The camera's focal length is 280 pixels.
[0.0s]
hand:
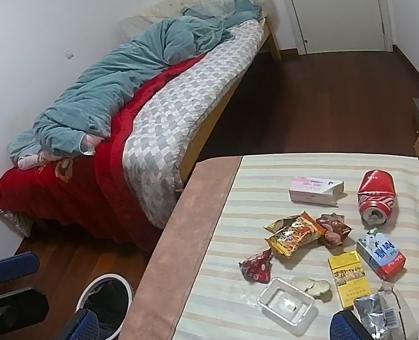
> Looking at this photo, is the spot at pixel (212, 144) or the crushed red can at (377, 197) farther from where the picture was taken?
spot at pixel (212, 144)
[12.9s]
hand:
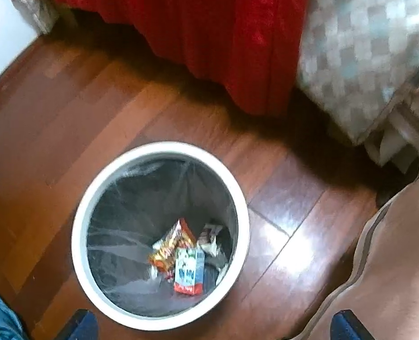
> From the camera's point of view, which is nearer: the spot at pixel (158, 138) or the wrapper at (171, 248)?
wrapper at (171, 248)
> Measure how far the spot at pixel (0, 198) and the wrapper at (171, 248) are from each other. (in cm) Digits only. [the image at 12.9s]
71.9
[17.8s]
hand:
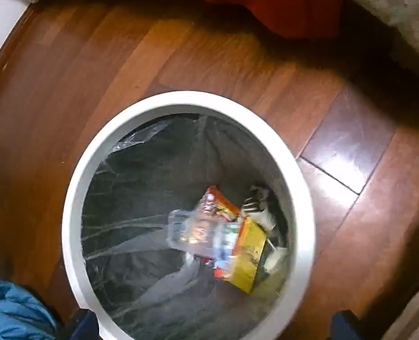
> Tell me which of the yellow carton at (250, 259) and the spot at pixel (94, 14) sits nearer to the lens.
yellow carton at (250, 259)
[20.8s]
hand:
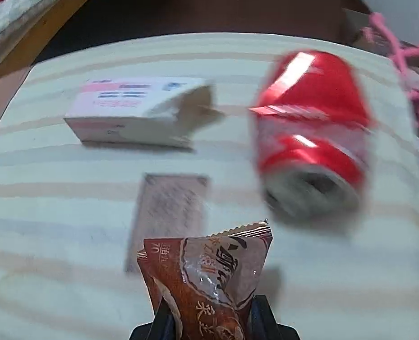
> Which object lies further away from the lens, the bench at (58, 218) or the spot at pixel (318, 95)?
bench at (58, 218)
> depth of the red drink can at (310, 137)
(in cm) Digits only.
14.5
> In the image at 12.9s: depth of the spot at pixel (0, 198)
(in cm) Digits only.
78.5
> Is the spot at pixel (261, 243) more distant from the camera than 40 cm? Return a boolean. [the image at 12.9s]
True
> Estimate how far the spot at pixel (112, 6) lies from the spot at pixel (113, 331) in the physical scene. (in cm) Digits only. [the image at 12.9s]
88.6
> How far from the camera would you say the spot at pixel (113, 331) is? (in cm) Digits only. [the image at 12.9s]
53.5
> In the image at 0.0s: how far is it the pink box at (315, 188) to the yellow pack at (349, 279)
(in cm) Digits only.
20.9
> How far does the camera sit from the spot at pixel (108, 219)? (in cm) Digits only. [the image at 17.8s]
31.0
